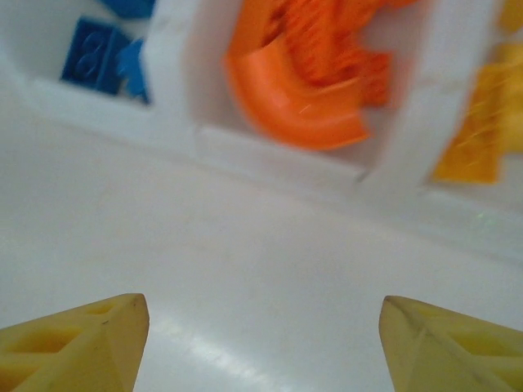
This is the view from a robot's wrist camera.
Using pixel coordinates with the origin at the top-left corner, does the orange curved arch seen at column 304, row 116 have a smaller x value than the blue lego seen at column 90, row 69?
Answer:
no
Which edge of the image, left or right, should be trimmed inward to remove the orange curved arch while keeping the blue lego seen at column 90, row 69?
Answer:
right
